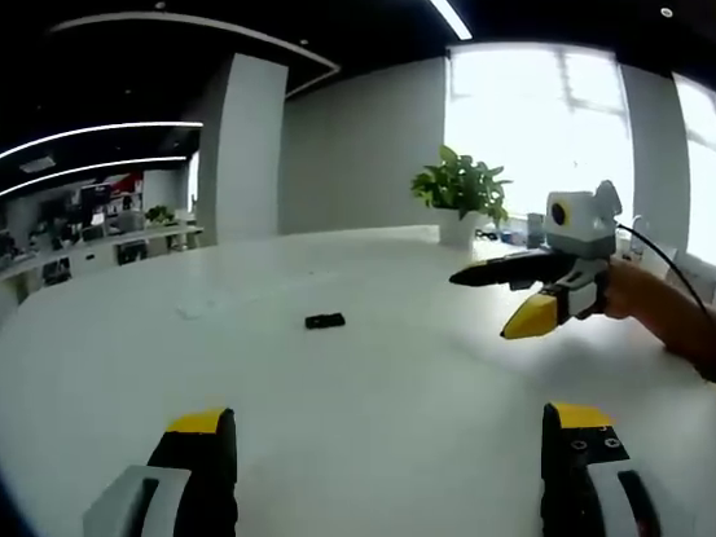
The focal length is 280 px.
1. Could you estimate how far pixel column 372, row 167 is from the camera in feet?
Close to 8.8 ft.
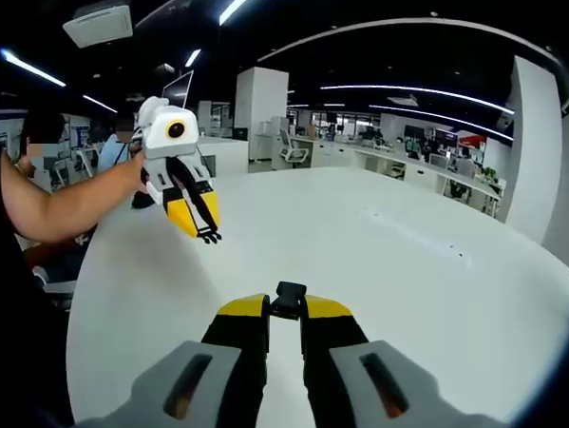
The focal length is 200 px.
2. Could you estimate how far the white pillar at column 266, row 111 is from the camera in feet?
Close to 14.6 ft.
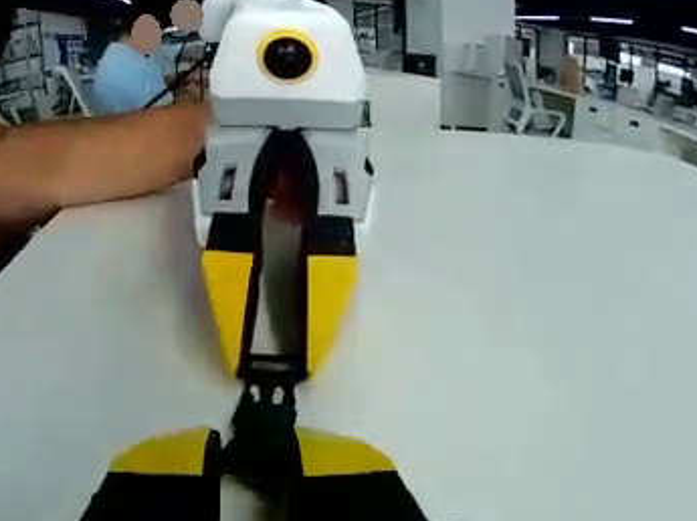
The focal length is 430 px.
3. Could you estimate how far pixel column 522, row 495 is from the camera in feet?
Close to 0.4 ft.
